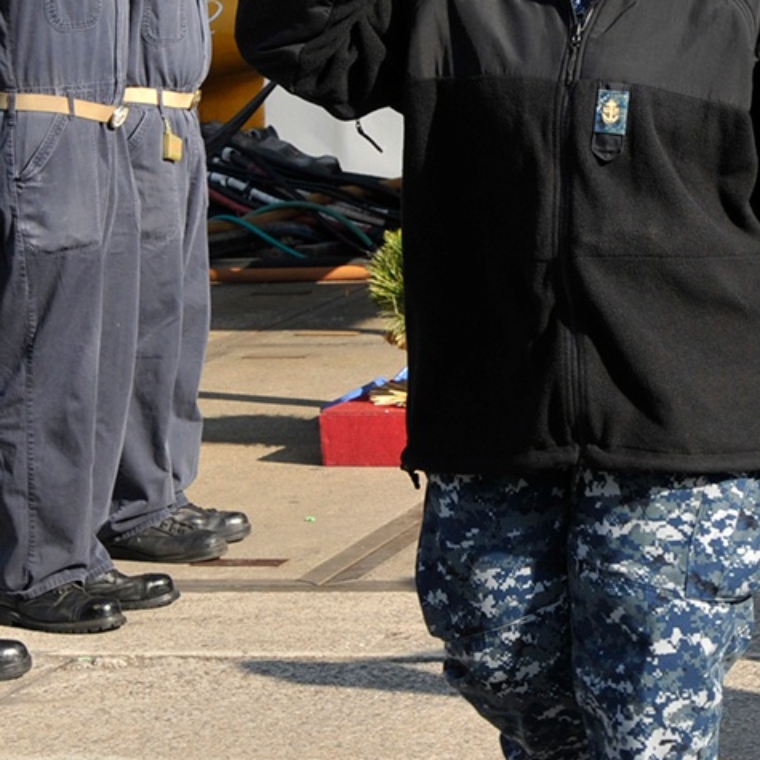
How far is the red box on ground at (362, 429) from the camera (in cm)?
825.8
